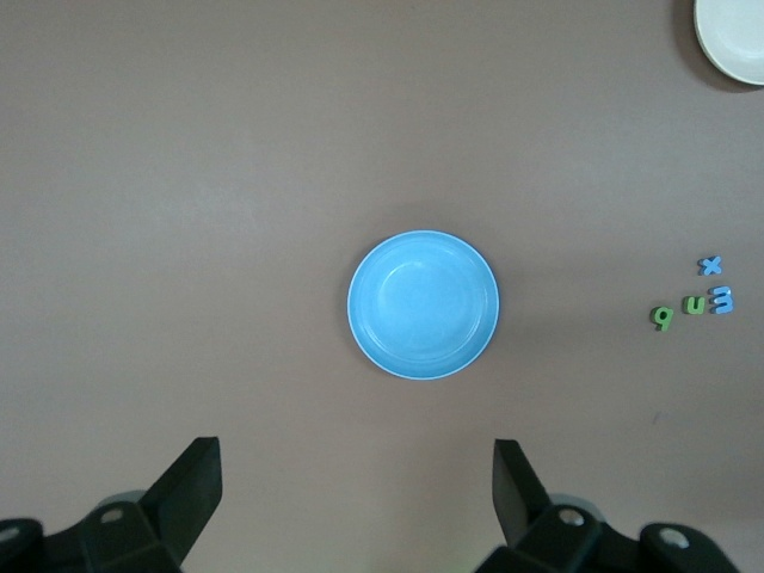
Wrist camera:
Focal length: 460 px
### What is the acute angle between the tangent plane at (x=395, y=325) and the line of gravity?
roughly 88 deg

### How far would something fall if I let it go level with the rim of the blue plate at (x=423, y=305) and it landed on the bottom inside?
roughly 0.021 metres

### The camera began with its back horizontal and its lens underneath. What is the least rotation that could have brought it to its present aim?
roughly 7 deg

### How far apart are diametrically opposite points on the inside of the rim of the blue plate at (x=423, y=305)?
roughly 0.187 metres

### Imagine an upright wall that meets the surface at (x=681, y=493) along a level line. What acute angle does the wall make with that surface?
roughly 90 deg

